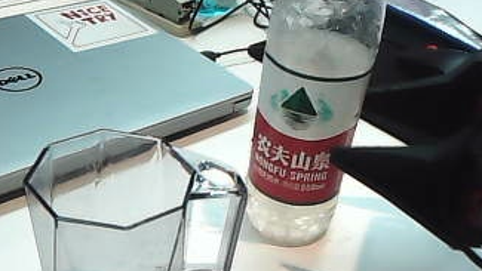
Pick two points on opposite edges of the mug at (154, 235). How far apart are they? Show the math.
Actual span ≈ 10.2 cm
Edge pixels: (41, 260), (242, 217)
Span in pixels = sqrt((242 - 41)^2 + (260 - 217)^2) = 206 px
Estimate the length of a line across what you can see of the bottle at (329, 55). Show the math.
Actual span ≈ 6.2 cm
Edge pixels: (265, 43), (373, 64)
Span in pixels = sqrt((373 - 265)^2 + (64 - 43)^2) = 110 px
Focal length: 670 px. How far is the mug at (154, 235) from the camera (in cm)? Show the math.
Depth = focal length * actual span / span in pixels = 670 * 10.2 / 206 = 33.2 cm
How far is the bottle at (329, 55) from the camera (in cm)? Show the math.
Depth = focal length * actual span / span in pixels = 670 * 6.2 / 110 = 37.8 cm
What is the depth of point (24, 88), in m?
0.528
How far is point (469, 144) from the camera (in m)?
0.334
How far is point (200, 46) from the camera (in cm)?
67.1
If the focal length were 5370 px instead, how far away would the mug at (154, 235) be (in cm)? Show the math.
Depth = focal length * actual span / span in pixels = 5370 * 10.2 / 206 = 265.9 cm
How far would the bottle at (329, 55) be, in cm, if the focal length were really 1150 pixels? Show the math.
Depth = focal length * actual span / span in pixels = 1150 * 6.2 / 110 = 64.8 cm
